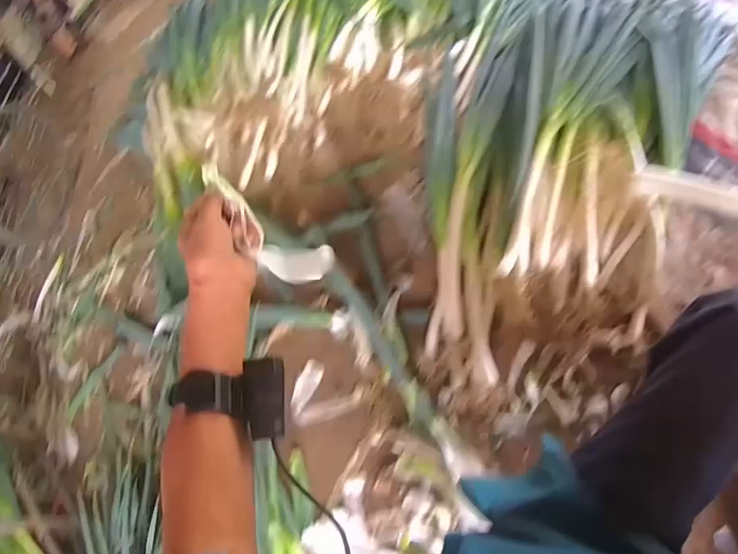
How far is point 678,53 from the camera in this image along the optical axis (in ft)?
2.903

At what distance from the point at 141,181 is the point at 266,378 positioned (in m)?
1.413

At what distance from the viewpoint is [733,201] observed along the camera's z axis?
13.50 inches

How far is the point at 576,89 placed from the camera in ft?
3.020

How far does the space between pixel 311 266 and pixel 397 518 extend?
0.543 metres

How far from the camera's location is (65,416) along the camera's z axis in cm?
133.1

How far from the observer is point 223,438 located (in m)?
0.381

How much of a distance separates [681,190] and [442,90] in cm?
77.6

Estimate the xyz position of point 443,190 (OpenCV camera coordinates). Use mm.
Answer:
(147, -177, 995)

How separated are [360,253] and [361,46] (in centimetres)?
51.5

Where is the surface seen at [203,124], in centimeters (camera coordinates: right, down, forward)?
(-50.1, -44.8, 136.4)

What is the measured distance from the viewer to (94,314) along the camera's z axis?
1410 mm

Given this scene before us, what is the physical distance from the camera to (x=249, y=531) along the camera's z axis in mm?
366

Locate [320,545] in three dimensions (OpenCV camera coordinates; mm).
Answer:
(-113, 508, 853)

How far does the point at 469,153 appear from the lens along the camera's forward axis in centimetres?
98.8

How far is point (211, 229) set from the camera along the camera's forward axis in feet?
1.506

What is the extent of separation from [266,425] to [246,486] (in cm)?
5.7

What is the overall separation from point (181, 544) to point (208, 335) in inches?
7.01
